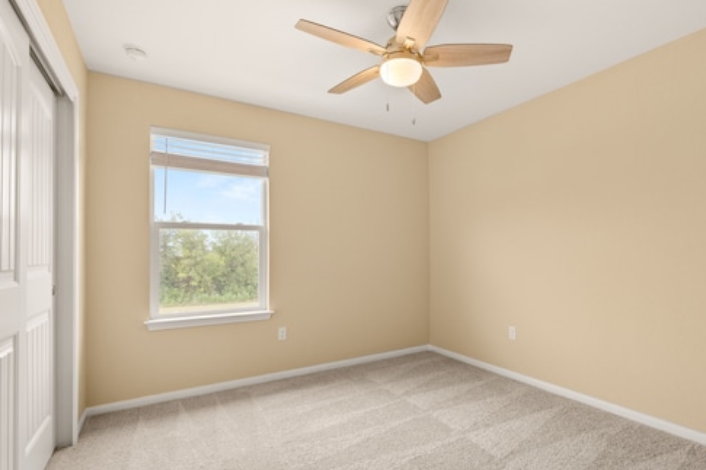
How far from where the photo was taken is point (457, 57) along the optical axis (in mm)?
2034

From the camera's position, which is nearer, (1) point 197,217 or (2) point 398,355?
(1) point 197,217

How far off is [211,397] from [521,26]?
3.51m

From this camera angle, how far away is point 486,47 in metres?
1.91

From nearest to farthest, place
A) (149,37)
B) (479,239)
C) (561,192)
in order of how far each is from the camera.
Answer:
(149,37)
(561,192)
(479,239)

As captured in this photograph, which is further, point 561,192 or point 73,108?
point 561,192

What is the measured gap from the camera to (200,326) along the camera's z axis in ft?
10.4

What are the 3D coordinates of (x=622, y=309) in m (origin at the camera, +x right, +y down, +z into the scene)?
(1.97, 0.55, 2.57)

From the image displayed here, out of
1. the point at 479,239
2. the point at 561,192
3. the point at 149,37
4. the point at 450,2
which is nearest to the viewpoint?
the point at 450,2

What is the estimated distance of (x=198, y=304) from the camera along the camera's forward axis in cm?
327

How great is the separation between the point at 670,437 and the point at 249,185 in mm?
3708

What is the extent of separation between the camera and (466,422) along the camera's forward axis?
2.51 m

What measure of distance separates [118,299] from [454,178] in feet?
11.0

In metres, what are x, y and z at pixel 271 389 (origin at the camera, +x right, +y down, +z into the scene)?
(-0.71, 1.36, 3.25)

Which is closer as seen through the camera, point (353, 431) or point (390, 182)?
point (353, 431)

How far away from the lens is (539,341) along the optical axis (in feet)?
10.3

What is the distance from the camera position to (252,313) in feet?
11.1

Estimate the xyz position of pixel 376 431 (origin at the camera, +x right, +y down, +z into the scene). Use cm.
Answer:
(16, 133, 243)

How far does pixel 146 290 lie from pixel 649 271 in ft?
12.2

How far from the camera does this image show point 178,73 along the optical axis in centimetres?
300

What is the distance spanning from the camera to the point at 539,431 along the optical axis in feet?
7.67

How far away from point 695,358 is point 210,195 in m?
3.77

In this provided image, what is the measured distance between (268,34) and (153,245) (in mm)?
1823
